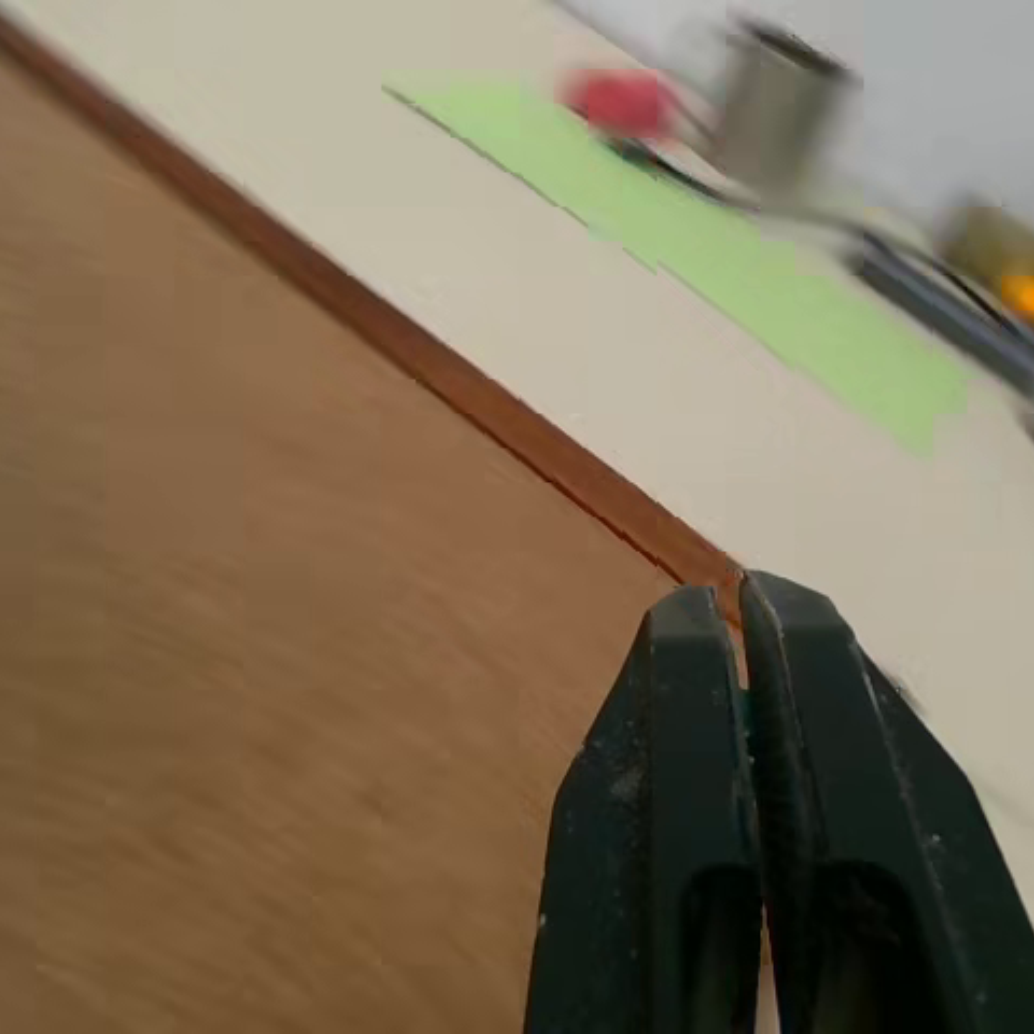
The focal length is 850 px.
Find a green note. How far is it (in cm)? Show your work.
Location: (826, 328)
Endpoints: (469, 82), (948, 412)
Span in pixels = √((948 − 469)² + (412 − 82)²) = 582 px
Physical span ≈ 30.9 cm
Depth = focal length × physical span ÷ span in pixels = 850 × 30.9 ÷ 582 = 45.1 cm
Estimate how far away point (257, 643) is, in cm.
16.3
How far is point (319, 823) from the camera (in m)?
0.143
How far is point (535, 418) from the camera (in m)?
0.245
